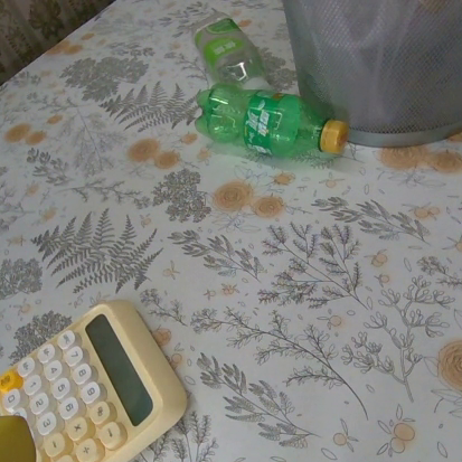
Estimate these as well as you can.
To center the green bottle at (267, 122) on the gripper's axis, what sideways and vertical motion is required (centimetres)? 2.4 to the right, 2.1 up
If the gripper moves 90 centimeters in the direction it points, is it still short of the green bottle at (267, 122), or not? No.
How big is the gap between the gripper tips and the calculator at (99, 392) (centimetres)? Leave out the unit. 26.0
